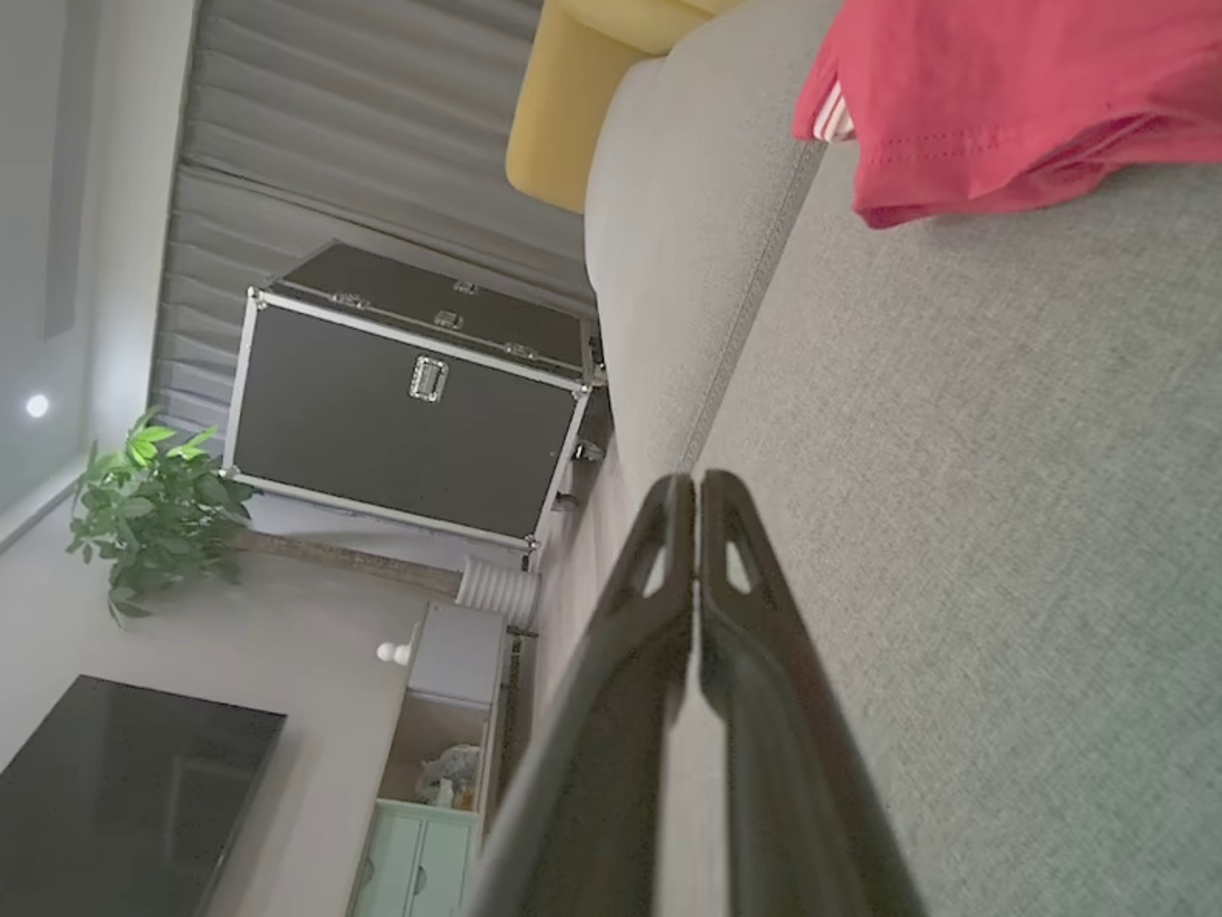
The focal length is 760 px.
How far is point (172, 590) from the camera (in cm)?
321.7
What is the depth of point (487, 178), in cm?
350.2
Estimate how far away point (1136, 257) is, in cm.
16.6
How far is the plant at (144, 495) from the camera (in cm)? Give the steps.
Actual span ≈ 64.0 cm
Opposite edges: (113, 450), (200, 578)
Apparent span = √((200 − 113)² + (578 − 450)²) = 155 px
Depth = focal length × actual span ÷ apparent span = 760 × 64.0 ÷ 155 = 313.8 cm
